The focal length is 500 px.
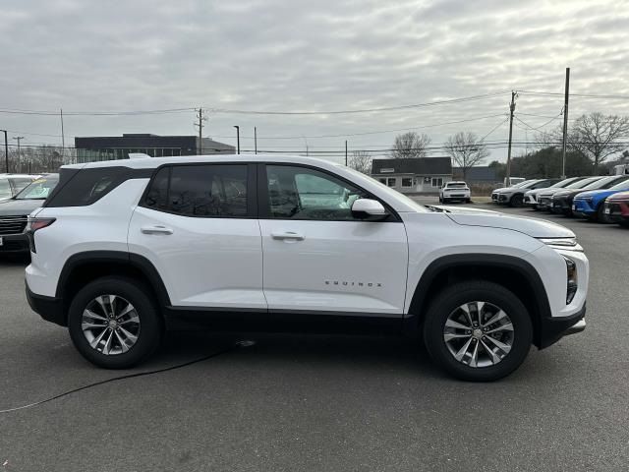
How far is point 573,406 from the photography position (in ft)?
11.6

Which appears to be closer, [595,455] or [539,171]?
[595,455]

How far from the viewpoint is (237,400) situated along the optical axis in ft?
12.1

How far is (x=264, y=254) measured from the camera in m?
3.96

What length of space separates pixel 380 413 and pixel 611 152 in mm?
73346

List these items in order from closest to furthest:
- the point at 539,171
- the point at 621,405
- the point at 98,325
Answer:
1. the point at 621,405
2. the point at 98,325
3. the point at 539,171

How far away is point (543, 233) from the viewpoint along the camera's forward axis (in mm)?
3855

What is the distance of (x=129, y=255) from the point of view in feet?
13.6

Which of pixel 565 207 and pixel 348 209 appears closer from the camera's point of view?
pixel 348 209

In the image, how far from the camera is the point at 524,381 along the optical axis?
396 centimetres

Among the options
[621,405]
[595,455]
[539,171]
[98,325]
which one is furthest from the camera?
[539,171]

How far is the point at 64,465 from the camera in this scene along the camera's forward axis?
112 inches

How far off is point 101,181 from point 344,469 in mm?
3156

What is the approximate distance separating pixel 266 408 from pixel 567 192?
18.3 m

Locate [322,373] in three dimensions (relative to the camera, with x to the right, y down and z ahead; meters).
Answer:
(0.07, 1.15, 4.18)

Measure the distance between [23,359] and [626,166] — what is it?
3462 cm

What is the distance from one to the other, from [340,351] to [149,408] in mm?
1836

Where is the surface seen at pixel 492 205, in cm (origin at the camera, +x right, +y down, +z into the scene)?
(1103, -191, 3081)

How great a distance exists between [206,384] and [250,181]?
66.3 inches

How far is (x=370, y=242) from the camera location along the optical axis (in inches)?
152

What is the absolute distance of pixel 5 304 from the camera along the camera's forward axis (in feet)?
21.5

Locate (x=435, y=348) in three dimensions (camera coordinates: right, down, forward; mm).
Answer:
(951, 882, 3904)
